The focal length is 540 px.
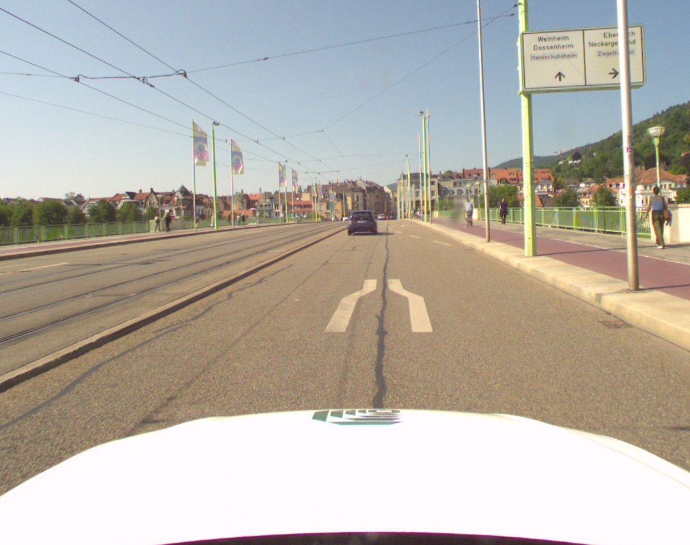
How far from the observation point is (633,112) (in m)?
7.99

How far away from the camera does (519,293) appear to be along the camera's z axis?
9536mm

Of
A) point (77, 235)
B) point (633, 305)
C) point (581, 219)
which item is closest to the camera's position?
point (633, 305)

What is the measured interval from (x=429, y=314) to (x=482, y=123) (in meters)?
13.8

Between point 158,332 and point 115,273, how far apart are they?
24.4ft

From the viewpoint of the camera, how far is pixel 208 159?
47719 millimetres

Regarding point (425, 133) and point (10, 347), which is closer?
point (10, 347)

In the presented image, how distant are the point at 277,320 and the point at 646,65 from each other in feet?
37.8

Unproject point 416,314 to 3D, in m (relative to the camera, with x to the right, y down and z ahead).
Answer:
(1.03, 0.56, 7.84)

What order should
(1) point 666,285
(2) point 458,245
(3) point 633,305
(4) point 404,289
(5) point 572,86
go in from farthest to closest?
(2) point 458,245 > (5) point 572,86 > (4) point 404,289 > (1) point 666,285 > (3) point 633,305

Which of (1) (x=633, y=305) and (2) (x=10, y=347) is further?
(1) (x=633, y=305)

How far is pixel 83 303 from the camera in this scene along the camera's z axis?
906 cm

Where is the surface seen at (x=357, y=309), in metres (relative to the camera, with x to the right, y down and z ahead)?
(0.20, 0.53, 8.36)

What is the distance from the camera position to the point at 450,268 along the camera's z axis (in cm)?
1359

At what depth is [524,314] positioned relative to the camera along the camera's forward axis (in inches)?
304

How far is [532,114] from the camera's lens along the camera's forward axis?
45.4 feet

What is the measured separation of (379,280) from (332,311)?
142 inches

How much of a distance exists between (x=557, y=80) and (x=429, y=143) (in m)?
32.9

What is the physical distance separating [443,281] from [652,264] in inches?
166

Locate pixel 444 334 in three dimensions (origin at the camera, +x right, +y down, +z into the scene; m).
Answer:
(1.20, 0.71, 6.63)

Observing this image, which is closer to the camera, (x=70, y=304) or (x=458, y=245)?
(x=70, y=304)

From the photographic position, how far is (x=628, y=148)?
26.5ft

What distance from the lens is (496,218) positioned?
4205 centimetres
